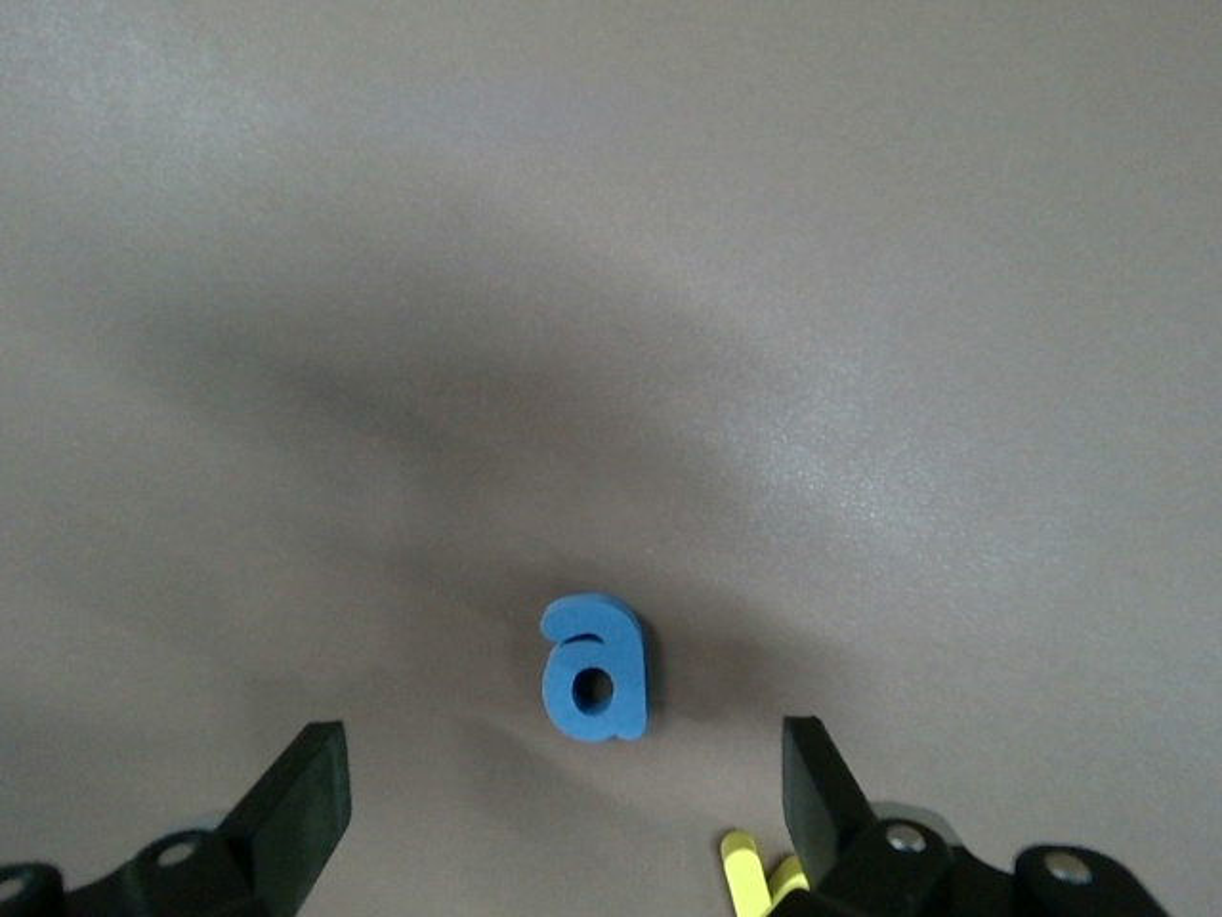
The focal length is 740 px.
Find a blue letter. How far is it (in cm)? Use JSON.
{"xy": [592, 629], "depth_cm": 16.6}
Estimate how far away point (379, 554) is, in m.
0.172
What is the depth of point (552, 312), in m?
0.167
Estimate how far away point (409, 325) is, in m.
0.168
